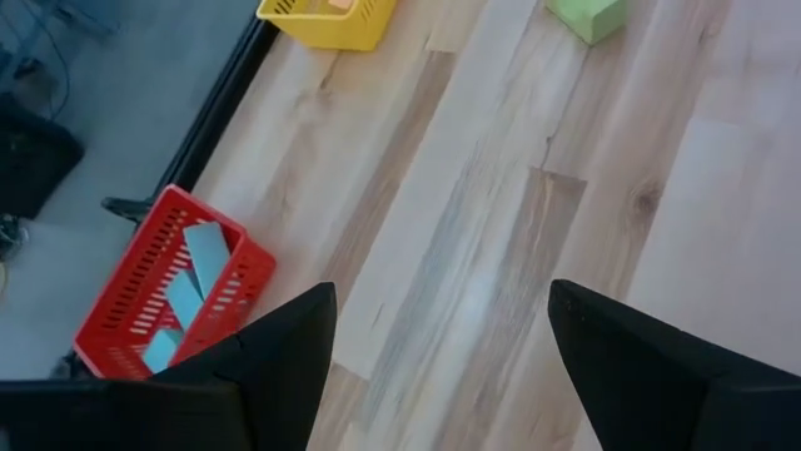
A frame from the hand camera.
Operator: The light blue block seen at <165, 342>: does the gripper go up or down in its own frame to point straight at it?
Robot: down
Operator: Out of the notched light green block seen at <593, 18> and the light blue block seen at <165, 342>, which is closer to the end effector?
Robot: the notched light green block
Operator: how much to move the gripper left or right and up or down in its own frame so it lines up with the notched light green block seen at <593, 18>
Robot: right: 12.0 cm and up: 9.8 cm
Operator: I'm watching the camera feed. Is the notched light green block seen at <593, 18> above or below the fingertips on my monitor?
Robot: above
